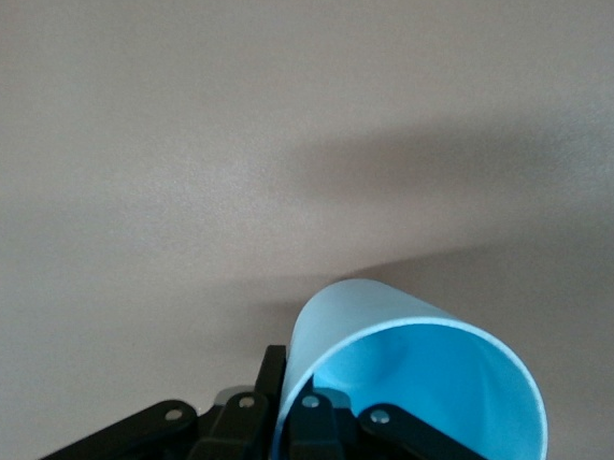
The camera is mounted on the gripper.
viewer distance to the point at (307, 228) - 20.5 centimeters.
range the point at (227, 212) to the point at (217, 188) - 1.3 centimeters.
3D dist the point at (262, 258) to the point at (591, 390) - 17.1 centimeters.
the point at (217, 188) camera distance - 20.8 centimeters.
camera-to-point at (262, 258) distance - 20.9 centimeters.
